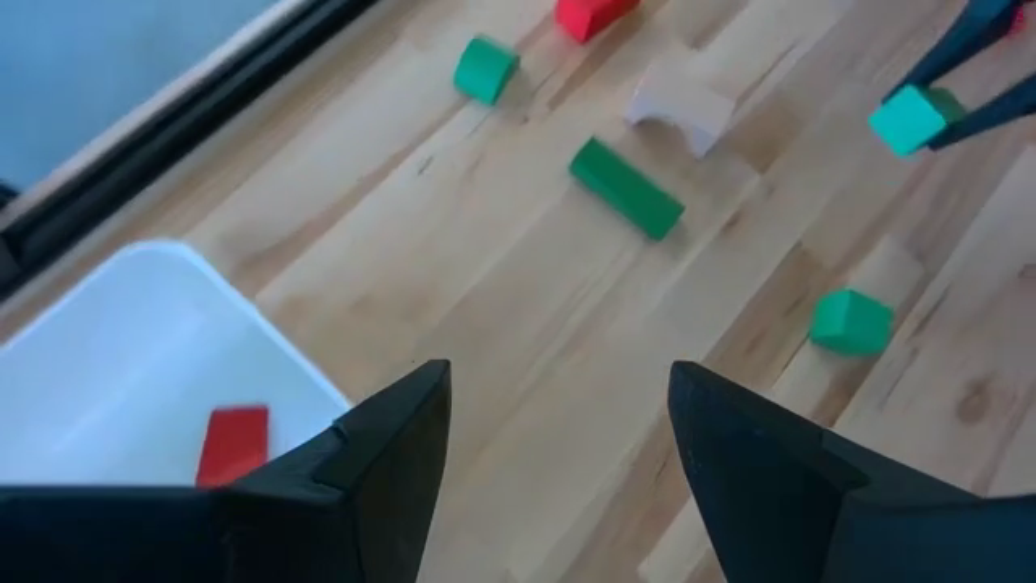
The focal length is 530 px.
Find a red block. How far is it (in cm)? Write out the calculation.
Location: (238, 444)
Endpoints: (202, 445), (267, 447)
Apparent span = √((267 − 202)² + (447 − 445)²) = 65 px
Actual span ≈ 3.3 cm
Depth = focal length × actual span / apparent span = 530 × 3.3 / 65 = 26.9 cm
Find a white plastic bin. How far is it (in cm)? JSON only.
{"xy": [112, 373], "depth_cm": 27.8}
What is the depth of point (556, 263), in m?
0.33
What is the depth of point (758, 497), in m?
0.07
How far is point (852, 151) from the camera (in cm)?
37.1
